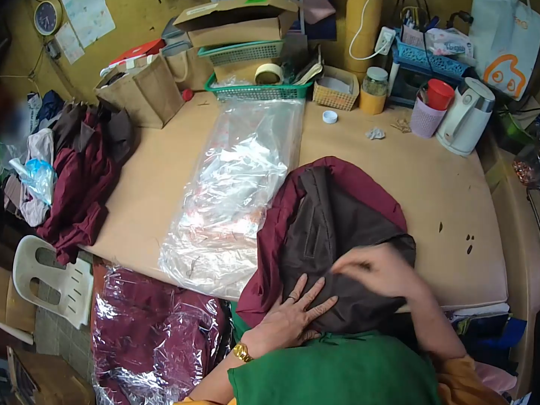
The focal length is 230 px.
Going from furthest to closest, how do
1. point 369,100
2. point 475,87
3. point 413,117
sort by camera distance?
point 369,100 > point 413,117 > point 475,87

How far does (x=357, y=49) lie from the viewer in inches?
21.63

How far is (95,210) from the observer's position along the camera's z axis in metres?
0.531

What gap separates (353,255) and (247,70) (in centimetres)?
59.8

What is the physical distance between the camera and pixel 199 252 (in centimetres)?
47.7

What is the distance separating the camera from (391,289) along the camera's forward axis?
28.1 cm

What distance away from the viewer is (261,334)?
311mm

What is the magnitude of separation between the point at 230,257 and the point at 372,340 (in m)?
0.315

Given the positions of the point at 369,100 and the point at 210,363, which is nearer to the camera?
the point at 210,363

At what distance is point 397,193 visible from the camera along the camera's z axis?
476 mm

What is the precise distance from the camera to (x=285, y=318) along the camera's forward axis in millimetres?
341

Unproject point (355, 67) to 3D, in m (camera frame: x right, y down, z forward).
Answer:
(0.267, -0.446, 0.622)

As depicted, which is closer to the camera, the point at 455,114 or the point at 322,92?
the point at 455,114

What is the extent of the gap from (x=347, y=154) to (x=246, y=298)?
405mm

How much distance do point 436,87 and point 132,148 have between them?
923 millimetres

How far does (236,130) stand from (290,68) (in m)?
0.269

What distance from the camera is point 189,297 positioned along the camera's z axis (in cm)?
51.8

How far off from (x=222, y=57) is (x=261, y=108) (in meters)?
0.200

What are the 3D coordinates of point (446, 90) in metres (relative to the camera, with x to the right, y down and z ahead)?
(0.449, -0.306, 0.418)

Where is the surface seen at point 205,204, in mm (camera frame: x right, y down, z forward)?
(-147, 3, 513)

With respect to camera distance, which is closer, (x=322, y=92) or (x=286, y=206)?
(x=286, y=206)

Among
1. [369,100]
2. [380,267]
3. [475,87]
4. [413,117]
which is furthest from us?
[369,100]

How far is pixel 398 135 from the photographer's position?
1.836 ft
